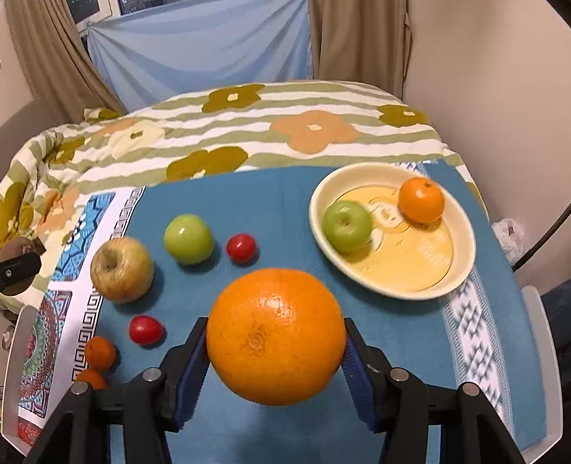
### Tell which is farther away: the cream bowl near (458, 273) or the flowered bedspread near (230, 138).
the flowered bedspread

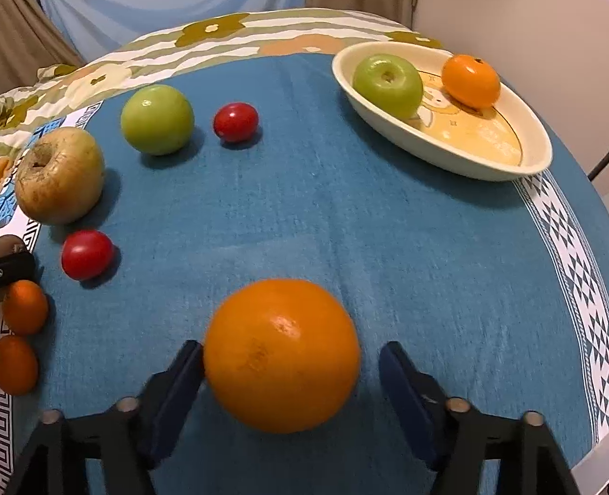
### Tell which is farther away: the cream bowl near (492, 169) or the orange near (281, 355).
the cream bowl

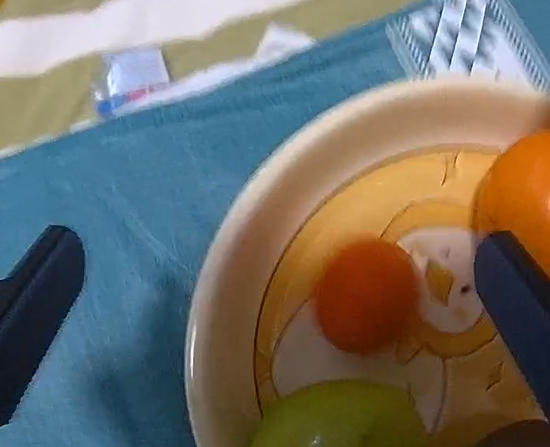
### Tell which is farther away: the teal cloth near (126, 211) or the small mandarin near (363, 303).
the teal cloth

